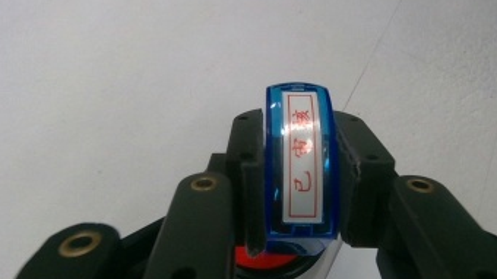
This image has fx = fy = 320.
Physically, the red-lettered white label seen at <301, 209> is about 42 millimeters in length.
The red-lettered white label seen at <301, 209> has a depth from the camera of 98 millimeters.
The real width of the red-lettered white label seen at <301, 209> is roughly 11 millimeters.
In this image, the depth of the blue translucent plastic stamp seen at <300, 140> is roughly 99 millimeters.
